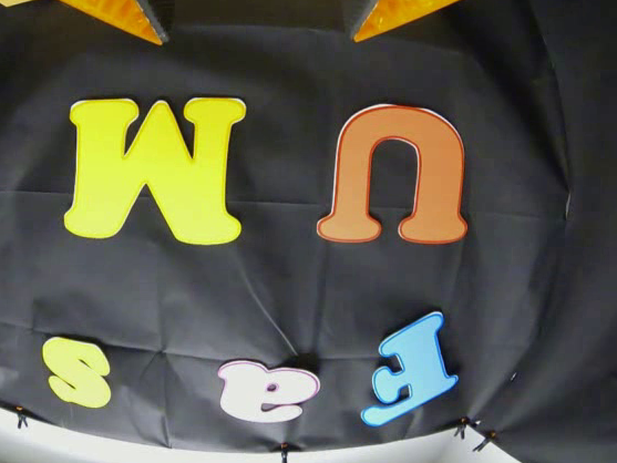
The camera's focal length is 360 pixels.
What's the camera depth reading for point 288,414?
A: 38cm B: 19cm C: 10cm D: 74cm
D
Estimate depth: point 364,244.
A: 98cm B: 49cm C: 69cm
C
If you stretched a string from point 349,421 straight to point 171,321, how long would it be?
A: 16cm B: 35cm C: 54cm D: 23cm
C
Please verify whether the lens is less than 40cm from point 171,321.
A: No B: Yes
A
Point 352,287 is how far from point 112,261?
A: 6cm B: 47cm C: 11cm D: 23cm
B
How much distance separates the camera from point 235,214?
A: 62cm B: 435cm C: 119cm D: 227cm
A
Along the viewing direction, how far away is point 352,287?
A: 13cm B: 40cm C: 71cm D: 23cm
C
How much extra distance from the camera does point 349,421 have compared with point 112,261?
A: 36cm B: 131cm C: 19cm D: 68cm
C
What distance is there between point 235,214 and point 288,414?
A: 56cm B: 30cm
A
